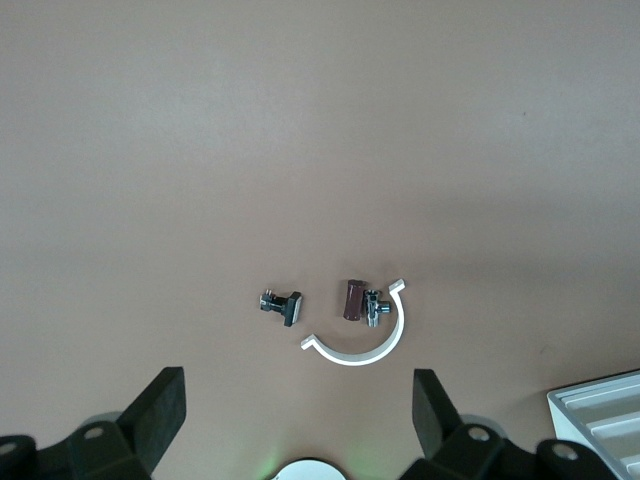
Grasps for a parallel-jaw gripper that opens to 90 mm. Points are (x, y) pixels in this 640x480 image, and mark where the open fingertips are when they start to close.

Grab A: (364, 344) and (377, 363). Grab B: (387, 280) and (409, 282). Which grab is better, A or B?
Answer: A

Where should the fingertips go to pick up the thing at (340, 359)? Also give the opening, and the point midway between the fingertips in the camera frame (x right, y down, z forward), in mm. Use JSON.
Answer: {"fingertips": [[369, 337], [385, 364]], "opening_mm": 57, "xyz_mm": [92, 180, 653]}

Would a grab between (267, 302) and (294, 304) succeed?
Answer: No

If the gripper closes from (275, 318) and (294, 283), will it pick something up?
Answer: Yes

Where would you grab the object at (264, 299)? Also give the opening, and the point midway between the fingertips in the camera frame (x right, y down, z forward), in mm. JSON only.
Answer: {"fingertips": [[259, 301], [303, 305]], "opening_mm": 74, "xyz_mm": [-69, 97, 638]}

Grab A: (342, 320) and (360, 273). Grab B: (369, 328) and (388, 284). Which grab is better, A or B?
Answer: A

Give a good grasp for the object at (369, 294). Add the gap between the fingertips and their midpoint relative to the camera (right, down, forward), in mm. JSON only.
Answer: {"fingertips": [[356, 323], [375, 283]], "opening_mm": 75, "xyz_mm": [69, 96, 632]}

